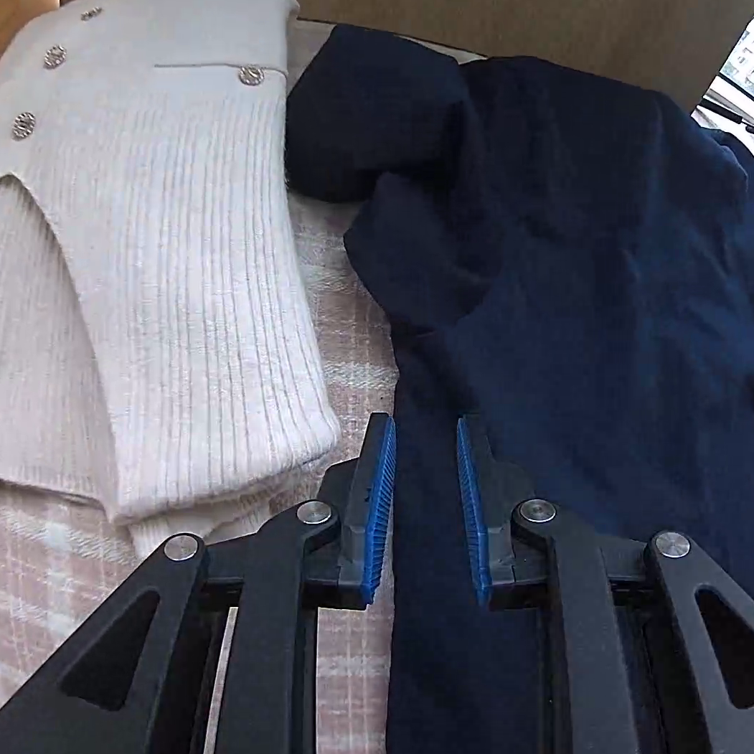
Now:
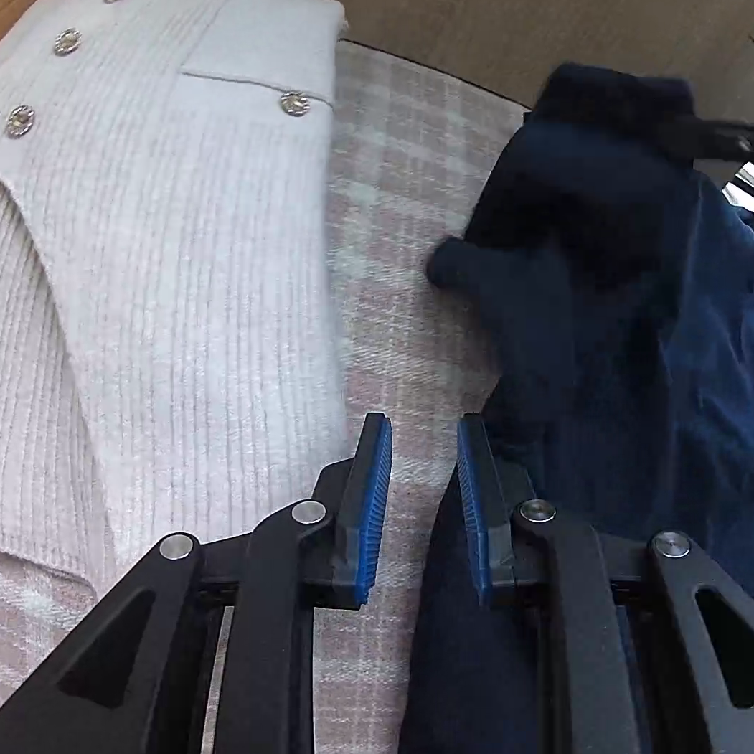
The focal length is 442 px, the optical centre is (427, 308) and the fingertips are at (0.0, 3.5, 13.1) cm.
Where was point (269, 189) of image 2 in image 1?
[235, 149]
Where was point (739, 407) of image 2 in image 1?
[726, 316]
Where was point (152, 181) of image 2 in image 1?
[137, 155]
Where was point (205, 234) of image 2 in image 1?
[185, 192]
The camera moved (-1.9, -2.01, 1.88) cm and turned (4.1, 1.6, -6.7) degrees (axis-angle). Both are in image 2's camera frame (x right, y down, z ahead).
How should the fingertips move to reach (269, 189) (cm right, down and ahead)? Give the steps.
Same point in image 1: (235, 149)
Lens distortion: too large to triangulate
Depth ~ 13.0 cm
Right of the camera ~ -5.0 cm
Down from the camera ~ -3.8 cm
Offset = (right, down, depth) - fingertips = (-5.0, -3.8, 13.0) - (0.0, 3.5, 13.1) = (-5.0, -7.3, -0.1) cm
Between the fingers? no
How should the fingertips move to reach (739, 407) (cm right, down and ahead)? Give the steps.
Same point in image 1: (726, 316)
Lens distortion: too large to triangulate
Depth ~ 21.1 cm
Right of the camera ~ 18.7 cm
Down from the camera ~ 5.9 cm
Offset = (right, down, depth) - fingertips = (18.7, 5.9, 21.1) - (0.0, 3.5, 13.1) = (18.7, 2.4, 8.0) cm
Between the fingers? no
